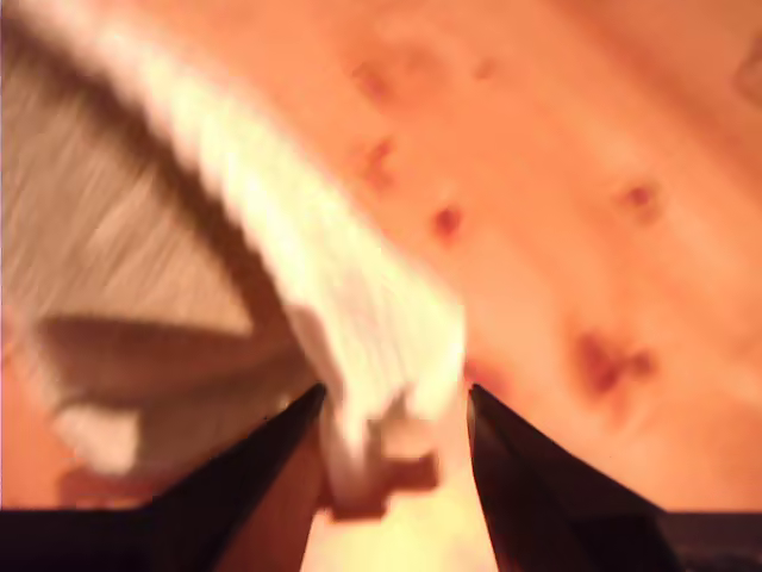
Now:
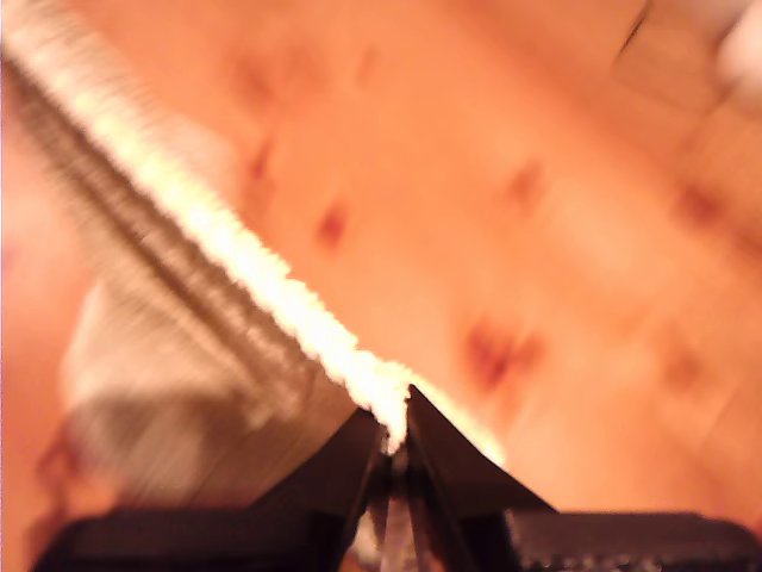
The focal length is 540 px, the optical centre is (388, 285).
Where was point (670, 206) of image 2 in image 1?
out of view
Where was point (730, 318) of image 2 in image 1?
out of view
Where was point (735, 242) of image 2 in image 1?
out of view
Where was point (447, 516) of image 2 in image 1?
on the gripper
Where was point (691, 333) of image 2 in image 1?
out of view
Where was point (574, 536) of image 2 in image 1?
on the gripper
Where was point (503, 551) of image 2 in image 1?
on the gripper
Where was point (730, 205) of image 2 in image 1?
out of view
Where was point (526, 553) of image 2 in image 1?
on the gripper
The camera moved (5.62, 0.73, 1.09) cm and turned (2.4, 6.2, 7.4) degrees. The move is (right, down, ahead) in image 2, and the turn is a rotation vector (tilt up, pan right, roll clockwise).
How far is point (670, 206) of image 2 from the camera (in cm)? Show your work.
In image 1: out of view, so can't triangulate
Estimated depth: about 42.6 cm
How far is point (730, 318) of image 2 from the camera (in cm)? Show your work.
In image 1: out of view, so can't triangulate
Estimated depth: about 39.5 cm
